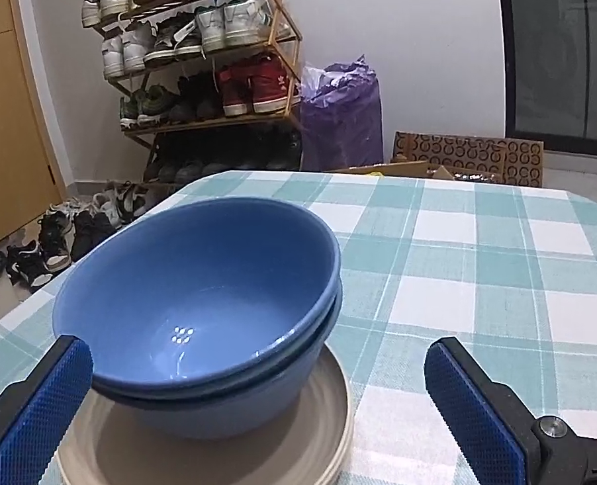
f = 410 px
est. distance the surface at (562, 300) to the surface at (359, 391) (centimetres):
22.1
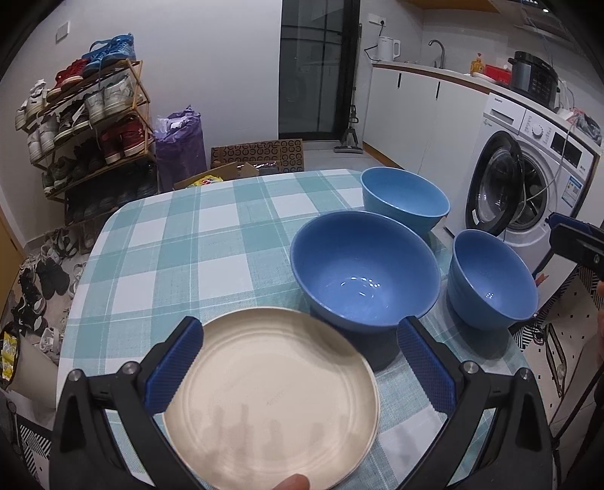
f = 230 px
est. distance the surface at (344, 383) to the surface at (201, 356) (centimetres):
15.2
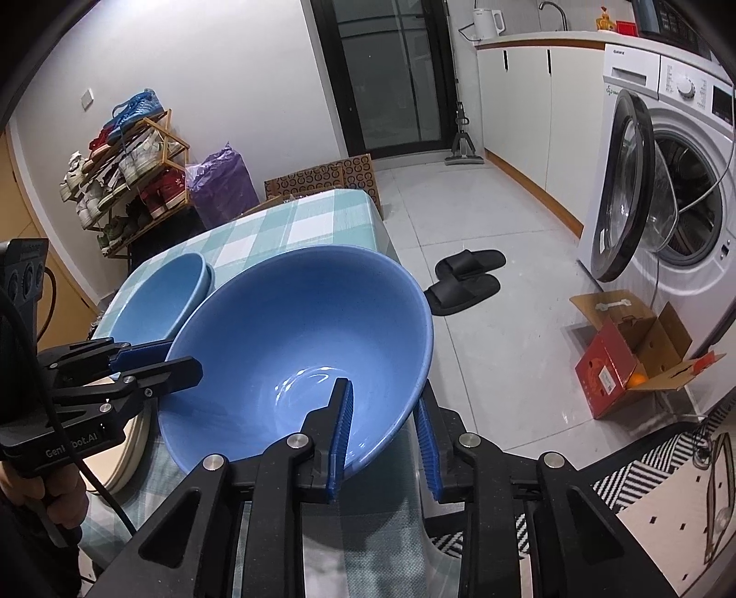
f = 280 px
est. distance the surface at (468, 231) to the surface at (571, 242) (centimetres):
46.7
